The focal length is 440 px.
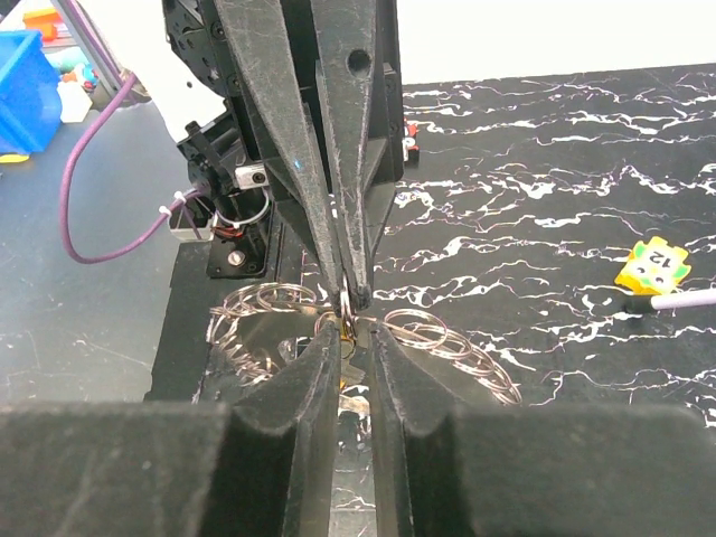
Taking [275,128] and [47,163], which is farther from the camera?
[47,163]

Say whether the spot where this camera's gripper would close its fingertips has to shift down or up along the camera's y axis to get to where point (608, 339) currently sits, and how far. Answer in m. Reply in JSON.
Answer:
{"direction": "down", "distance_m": 0.046}

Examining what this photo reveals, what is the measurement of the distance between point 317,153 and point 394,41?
0.209ft

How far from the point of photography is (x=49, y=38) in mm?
795

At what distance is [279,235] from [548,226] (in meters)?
0.320

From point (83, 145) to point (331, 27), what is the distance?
1.125 feet

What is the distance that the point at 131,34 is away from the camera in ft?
1.232

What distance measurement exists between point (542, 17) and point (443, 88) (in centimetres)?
17.3

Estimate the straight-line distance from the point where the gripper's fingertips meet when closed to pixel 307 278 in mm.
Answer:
357

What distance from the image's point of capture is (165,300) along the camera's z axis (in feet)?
1.634

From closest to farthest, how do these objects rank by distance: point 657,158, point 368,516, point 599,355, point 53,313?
point 368,516
point 599,355
point 53,313
point 657,158

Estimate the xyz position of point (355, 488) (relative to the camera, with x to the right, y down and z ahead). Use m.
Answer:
(-0.003, 0.186, 0.377)

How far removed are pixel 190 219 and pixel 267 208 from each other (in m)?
0.092

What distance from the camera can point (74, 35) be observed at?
64.4 cm

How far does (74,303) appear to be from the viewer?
507 millimetres

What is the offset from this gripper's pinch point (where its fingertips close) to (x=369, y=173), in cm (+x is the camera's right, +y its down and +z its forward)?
(0.6, -5.6, 1.2)

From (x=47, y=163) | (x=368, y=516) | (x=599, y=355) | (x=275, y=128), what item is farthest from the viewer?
(x=47, y=163)

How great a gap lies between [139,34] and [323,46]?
1.067 feet

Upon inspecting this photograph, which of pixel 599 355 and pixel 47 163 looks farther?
pixel 47 163

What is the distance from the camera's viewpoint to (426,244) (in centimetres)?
51.1

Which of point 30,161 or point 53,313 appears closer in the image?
point 53,313

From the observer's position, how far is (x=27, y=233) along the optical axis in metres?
0.576

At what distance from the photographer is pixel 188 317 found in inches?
19.02

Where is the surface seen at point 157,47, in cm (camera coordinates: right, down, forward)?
(-17.9, -20.1, 38.6)

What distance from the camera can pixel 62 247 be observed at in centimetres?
55.6

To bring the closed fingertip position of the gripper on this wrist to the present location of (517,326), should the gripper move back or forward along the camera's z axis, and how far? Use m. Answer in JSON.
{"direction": "forward", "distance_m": 0.297}

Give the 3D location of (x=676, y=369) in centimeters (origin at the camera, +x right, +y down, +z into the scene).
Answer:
(30.0, 9.1, 40.9)
